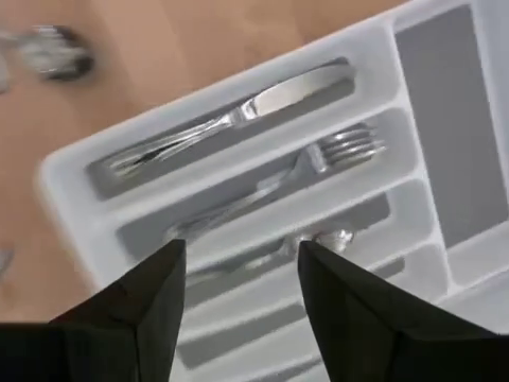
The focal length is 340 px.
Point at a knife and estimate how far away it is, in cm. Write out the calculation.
Position in the image: (300, 86)
Edge pixels: (109, 171), (350, 65)
Size in the image = sqrt((350 - 109)^2 + (171 - 65)^2) = 263 px
Physical size ≈ 20.2 cm
Distance from the camera = focal length * physical size / size in the image = 340 * 20.2 / 263 = 26.1 cm
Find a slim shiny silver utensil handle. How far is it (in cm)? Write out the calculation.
Position in the image: (126, 163)
Edge pixels: (110, 169), (234, 120)
Size in the image = sqrt((234 - 110)^2 + (169 - 120)^2) = 133 px
Physical size ≈ 10.1 cm
Distance from the camera = focal length * physical size / size in the image = 340 * 10.1 / 133 = 25.8 cm
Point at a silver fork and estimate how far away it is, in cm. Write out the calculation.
Position in the image: (348, 148)
Edge pixels: (167, 233), (375, 135)
Size in the image = sqrt((375 - 167)^2 + (233 - 135)^2) = 230 px
Physical size ≈ 18.7 cm
Distance from the camera = focal length * physical size / size in the image = 340 * 18.7 / 230 = 27.6 cm
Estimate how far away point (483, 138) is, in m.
0.31
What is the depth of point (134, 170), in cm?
26.2
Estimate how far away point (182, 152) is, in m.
0.27
